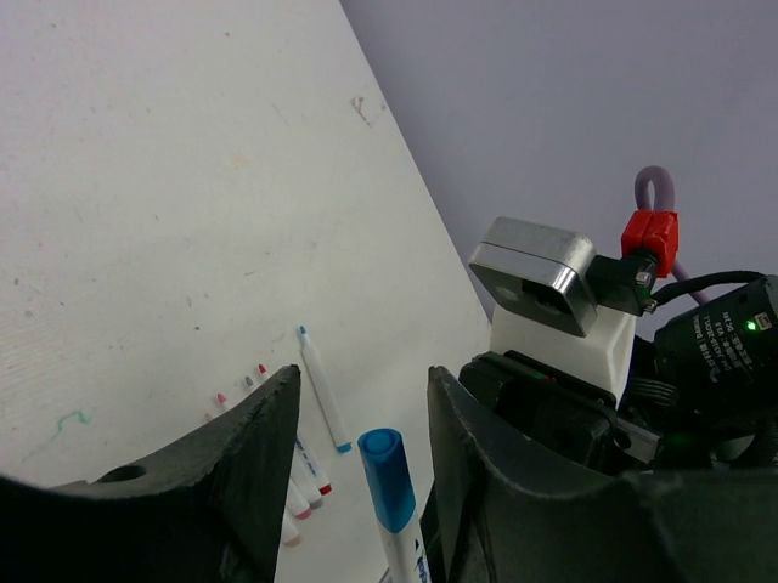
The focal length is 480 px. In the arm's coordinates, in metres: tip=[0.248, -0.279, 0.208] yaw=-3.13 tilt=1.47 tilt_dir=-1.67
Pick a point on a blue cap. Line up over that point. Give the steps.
Blue cap: at (382, 450)
Going straight down, the gripper lands at: (105, 470)
Gap right in the picture: about -0.003 m
Gap up in the picture: about -0.026 m (measured in the arm's xy plane; from this camera angle, the point appears above the landing spot)
Picture right, in the arm's axes = (cos(yaw), sin(yaw)) = (cos(-3.13), sin(-3.13)) = (-1.000, -0.012)
Picture up, in the arm's axes = (-sin(yaw), cos(yaw)) = (0.012, -1.000)
Move = gap right * picture right + gap up * picture up = -0.003 * (-1.000, -0.012) + (-0.026) * (0.012, -1.000) = (0.003, 0.026) m
Target = tip + move = (0.248, -0.279) + (0.003, 0.026) = (0.251, -0.253) m
Length of the move = sqrt(0.003^2 + 0.026^2) = 0.026 m
Lined up to begin with (within 0.02 m)? 0.026 >= 0.02, so no
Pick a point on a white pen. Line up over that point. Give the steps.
White pen: at (311, 357)
Going straight down, the gripper lands at: (105, 470)
Gap right in the picture: about 0.131 m
Gap up in the picture: about 0.115 m
Picture right, in the arm's axes = (cos(yaw), sin(yaw)) = (cos(-3.13), sin(-3.13)) = (-1.000, -0.012)
Picture up, in the arm's axes = (-sin(yaw), cos(yaw)) = (0.012, -1.000)
Move = gap right * picture right + gap up * picture up = 0.131 * (-1.000, -0.012) + 0.115 * (0.012, -1.000) = (-0.130, -0.117) m
Target = tip + move = (0.248, -0.279) + (-0.130, -0.117) = (0.118, -0.396) m
Length of the move = sqrt((-0.130)^2 + (-0.117)^2) = 0.175 m
Lined up to begin with (within 0.02 m)? 0.175 >= 0.02, so no
